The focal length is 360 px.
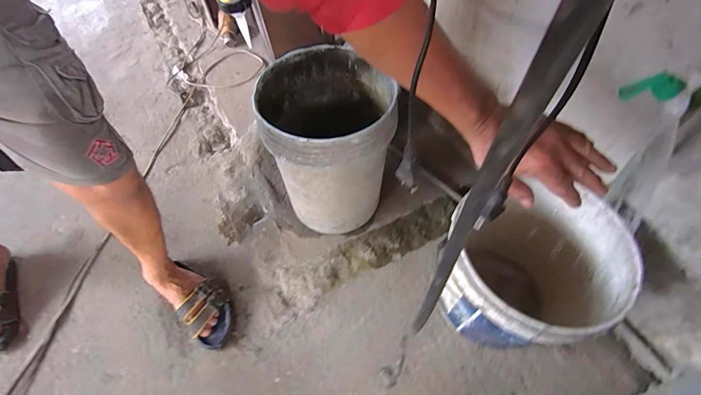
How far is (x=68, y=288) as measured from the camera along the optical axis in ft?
3.085

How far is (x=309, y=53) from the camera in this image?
794 mm

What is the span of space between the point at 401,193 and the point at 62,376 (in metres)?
0.943

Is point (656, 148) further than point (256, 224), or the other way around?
point (256, 224)

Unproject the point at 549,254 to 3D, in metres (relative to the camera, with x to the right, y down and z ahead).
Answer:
(0.463, 0.132, 0.834)

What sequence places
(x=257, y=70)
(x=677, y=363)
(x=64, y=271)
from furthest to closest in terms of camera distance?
1. (x=257, y=70)
2. (x=64, y=271)
3. (x=677, y=363)

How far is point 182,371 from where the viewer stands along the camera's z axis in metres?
0.820

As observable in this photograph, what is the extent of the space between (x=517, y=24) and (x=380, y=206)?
0.538 m

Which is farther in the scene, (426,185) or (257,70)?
(257,70)

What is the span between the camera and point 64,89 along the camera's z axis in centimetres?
46.9

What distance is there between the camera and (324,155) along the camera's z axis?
2.213ft

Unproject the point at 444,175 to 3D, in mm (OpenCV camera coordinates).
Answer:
(277, -63, 1052)

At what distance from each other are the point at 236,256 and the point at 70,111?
56.2cm

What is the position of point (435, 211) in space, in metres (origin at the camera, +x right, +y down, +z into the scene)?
(0.243, 0.041, 1.022)

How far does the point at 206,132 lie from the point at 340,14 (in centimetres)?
99.1

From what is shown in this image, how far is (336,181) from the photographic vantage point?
75.7 cm

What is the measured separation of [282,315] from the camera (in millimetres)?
882

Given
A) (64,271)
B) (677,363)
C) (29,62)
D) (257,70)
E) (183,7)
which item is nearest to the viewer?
(29,62)

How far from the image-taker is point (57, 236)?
102.0 centimetres

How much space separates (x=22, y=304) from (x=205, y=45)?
107.7 cm

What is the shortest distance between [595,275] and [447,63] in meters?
0.552

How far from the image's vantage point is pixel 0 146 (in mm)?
501

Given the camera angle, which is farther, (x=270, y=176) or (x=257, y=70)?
(x=257, y=70)
